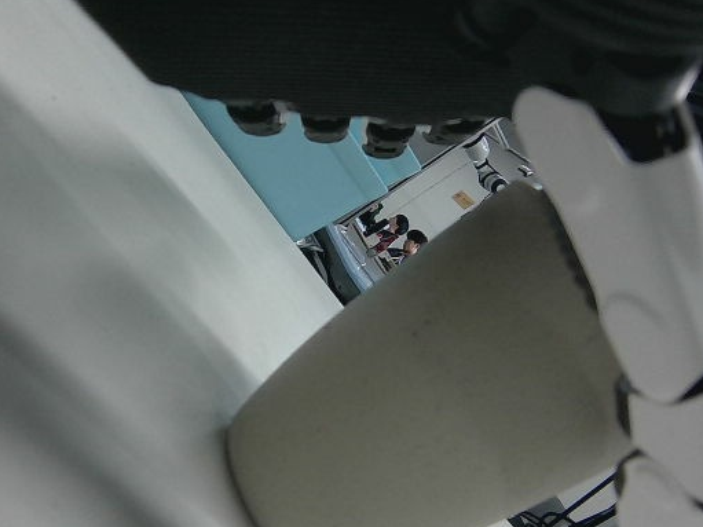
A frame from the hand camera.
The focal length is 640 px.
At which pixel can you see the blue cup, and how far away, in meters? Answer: I can't tell, because I don't see any blue cup.
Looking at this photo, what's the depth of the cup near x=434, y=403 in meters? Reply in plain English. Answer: About 0.143 m.
